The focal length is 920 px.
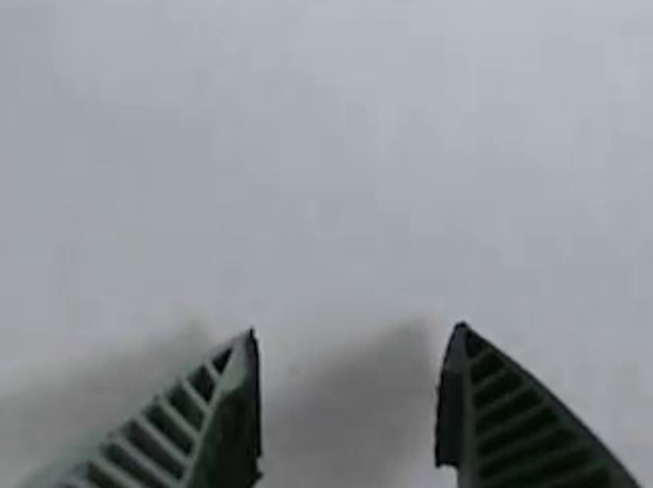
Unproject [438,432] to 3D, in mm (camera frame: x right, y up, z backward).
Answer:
(15, -25, -126)

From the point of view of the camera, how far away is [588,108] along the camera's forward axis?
136 mm

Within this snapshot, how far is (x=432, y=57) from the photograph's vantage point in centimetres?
13.4

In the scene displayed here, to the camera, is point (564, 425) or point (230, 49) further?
point (230, 49)

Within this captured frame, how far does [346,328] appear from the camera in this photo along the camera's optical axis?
132mm

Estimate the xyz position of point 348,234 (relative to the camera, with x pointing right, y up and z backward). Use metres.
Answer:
(0.003, 0.001, -0.133)

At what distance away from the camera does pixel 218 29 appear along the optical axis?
0.431 ft

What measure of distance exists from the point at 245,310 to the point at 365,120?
1.28 inches

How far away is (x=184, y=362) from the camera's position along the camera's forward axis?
5.11 inches

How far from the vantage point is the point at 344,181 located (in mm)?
133

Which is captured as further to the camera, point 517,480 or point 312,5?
point 312,5

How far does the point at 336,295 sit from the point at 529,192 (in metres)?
0.032

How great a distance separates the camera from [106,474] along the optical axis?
97 mm

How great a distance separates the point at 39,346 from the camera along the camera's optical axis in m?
0.128

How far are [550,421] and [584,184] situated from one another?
42 mm

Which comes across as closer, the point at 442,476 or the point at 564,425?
the point at 564,425

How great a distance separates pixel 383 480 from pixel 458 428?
2.1 centimetres

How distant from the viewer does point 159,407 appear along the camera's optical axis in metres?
0.108

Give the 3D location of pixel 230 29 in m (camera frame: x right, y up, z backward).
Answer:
(-0.014, 0.031, -0.132)

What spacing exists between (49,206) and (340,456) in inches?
2.13

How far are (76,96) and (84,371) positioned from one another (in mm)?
39
